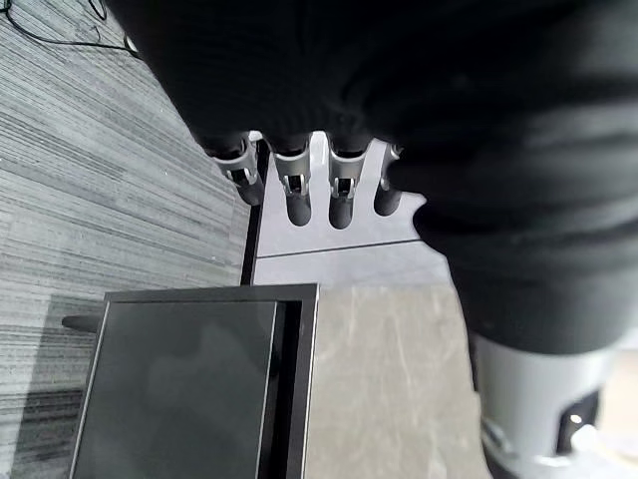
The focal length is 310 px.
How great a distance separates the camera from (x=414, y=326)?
25.7 cm

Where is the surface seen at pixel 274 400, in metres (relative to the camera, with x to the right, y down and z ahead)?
(-0.051, 0.141, 0.308)

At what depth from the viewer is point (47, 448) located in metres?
0.587

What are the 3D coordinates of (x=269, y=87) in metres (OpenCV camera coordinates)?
(-0.012, -0.037, 0.069)

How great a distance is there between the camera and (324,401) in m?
0.282

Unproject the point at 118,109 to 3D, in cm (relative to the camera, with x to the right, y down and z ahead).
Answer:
(-46.6, -33.4, 70.0)

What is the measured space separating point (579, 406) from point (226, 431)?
1.097ft

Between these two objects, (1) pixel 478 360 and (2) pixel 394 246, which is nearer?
(1) pixel 478 360

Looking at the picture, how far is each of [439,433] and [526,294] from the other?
0.215 meters

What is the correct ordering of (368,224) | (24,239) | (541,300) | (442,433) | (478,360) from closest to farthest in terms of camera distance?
(541,300), (478,360), (442,433), (24,239), (368,224)

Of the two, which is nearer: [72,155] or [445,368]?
[445,368]

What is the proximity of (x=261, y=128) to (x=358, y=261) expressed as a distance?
72.6cm

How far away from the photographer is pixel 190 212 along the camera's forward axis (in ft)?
2.802

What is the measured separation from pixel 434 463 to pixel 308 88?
0.261 meters

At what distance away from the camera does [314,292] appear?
31.0cm

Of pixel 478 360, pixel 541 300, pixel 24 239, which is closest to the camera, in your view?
pixel 541 300

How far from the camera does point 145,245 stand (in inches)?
29.68

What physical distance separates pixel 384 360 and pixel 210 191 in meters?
0.798

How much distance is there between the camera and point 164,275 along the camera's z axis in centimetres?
79.8

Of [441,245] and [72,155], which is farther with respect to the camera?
[72,155]

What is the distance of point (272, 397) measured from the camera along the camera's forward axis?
31.1 cm

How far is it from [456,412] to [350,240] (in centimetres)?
61.5

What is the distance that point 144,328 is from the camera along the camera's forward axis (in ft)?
1.457
